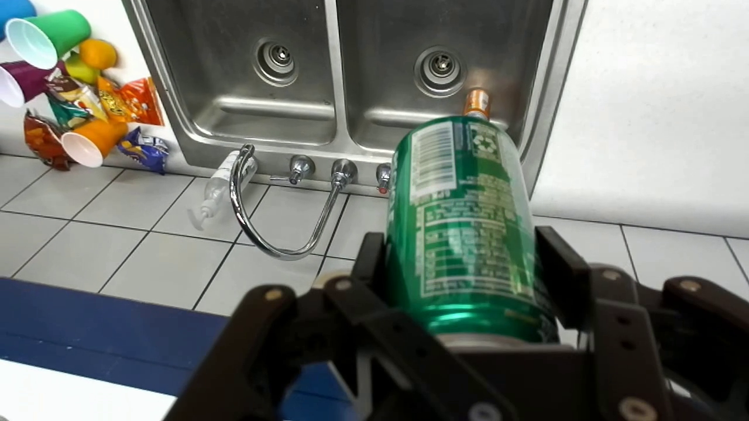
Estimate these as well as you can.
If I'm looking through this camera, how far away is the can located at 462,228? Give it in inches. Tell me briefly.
The can located at 462,228 sits about 5.3 in away.
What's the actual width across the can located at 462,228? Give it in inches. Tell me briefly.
2.0 in or so.
